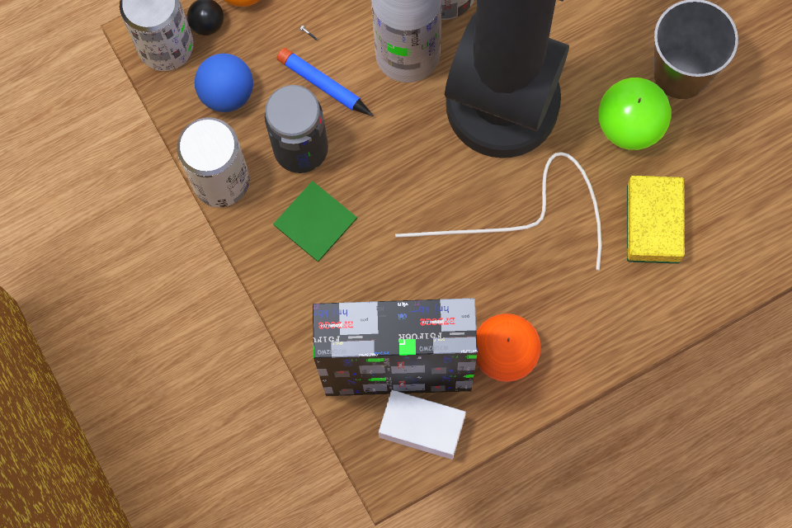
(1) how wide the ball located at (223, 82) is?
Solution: About 0.06 meters, judging by the image.
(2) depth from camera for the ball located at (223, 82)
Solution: Its depth is about 1.78 meters.
